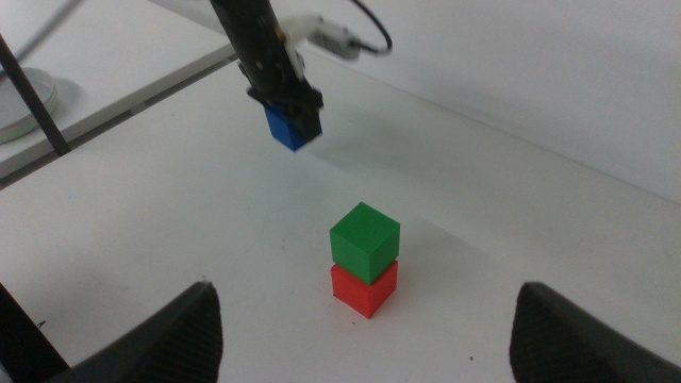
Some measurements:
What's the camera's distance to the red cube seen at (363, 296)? I'd estimate 19.2 inches.
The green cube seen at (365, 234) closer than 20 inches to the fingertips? yes
